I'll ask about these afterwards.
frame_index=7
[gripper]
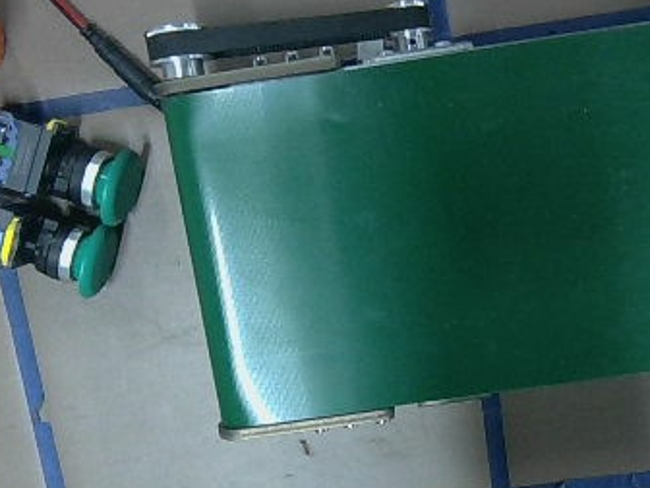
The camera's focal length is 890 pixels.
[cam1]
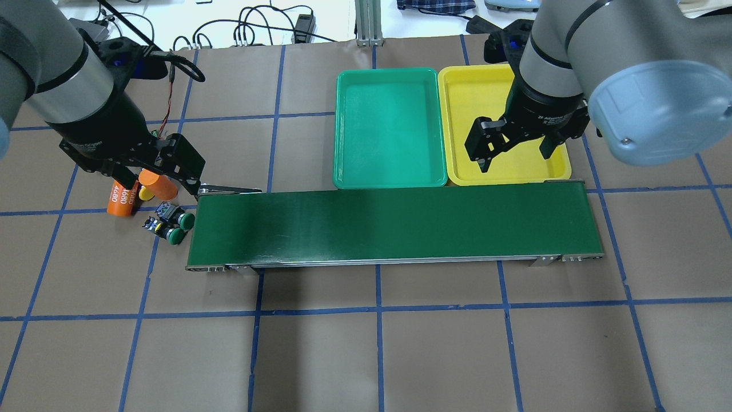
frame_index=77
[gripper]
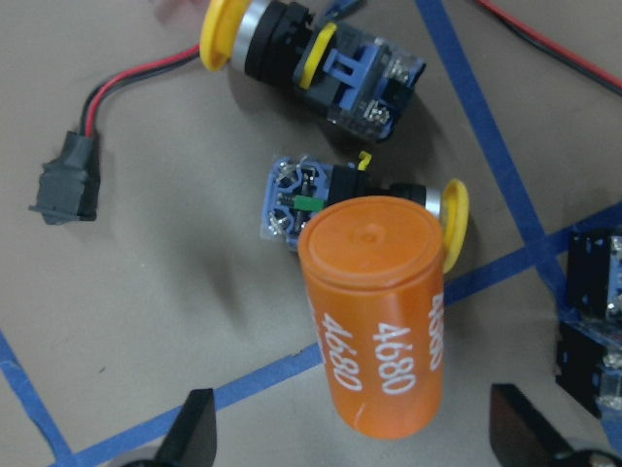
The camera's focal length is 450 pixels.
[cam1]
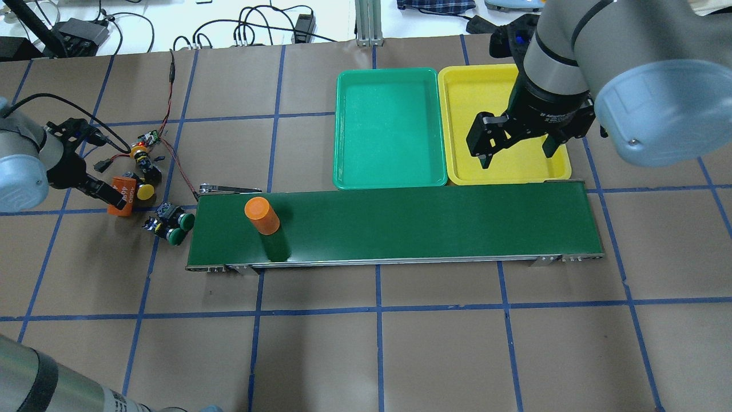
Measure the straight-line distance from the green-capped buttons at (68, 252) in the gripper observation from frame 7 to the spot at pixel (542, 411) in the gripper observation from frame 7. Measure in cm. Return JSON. {"estimate_cm": 25.7}
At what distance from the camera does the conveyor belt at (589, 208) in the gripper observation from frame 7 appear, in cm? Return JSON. {"estimate_cm": 38.5}
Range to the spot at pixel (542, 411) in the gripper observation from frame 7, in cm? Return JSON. {"estimate_cm": 46.9}
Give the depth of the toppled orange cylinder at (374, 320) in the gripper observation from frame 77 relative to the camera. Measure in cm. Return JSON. {"estimate_cm": 13.4}
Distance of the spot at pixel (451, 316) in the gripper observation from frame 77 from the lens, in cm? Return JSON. {"estimate_cm": 20.7}
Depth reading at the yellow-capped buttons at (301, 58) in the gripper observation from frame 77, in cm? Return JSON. {"estimate_cm": 15.5}
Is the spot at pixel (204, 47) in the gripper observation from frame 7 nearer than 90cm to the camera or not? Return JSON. {"estimate": true}
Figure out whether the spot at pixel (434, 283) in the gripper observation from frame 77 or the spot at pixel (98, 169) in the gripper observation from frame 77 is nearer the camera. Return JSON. {"estimate": "spot at pixel (434, 283) in the gripper observation from frame 77"}
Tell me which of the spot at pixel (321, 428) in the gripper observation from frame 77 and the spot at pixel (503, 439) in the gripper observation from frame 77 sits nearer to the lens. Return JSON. {"estimate": "spot at pixel (503, 439) in the gripper observation from frame 77"}
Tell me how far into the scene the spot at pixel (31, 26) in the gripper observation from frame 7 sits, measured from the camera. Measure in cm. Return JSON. {"estimate_cm": 46.8}
